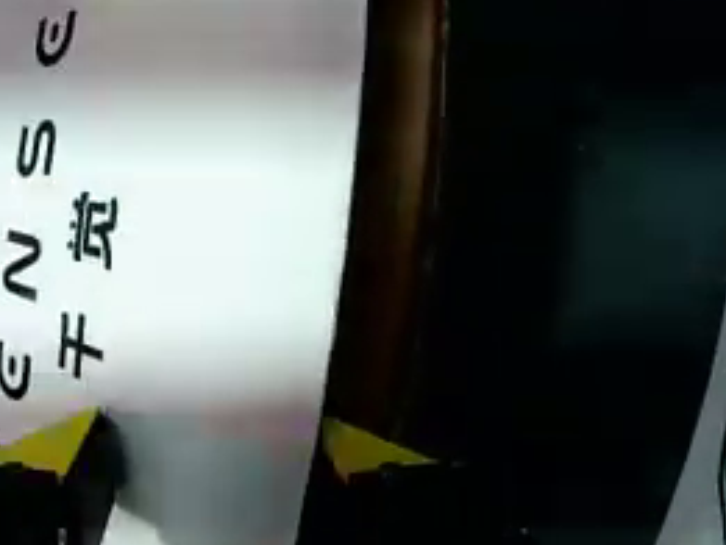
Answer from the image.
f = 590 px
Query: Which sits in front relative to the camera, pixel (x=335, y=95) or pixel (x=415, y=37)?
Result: pixel (x=335, y=95)
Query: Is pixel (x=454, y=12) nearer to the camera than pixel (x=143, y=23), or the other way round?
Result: pixel (x=143, y=23)
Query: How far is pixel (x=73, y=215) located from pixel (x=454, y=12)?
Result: 11.6 centimetres
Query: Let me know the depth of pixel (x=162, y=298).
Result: 9.7 centimetres
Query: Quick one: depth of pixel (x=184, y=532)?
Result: 9.5 centimetres
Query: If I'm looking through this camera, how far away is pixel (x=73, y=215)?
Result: 10.8 centimetres
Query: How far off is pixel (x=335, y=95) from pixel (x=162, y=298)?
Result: 4.5 centimetres
